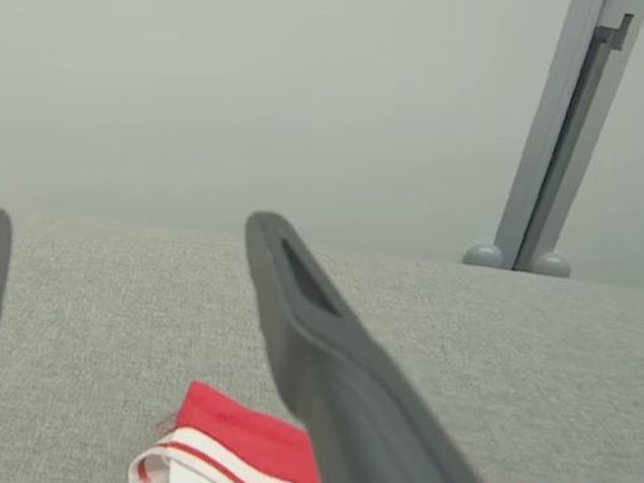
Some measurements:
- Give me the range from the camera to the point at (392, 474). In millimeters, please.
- Approximately 71 millimeters.
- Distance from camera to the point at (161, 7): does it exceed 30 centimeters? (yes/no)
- Yes.
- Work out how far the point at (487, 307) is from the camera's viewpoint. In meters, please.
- Approximately 0.429 meters.
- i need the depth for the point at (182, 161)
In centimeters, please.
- Approximately 73.2 centimeters.
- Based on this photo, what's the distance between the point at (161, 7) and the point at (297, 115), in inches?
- Approximately 7.6 inches.
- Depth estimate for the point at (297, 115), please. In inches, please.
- Approximately 28.0 inches.
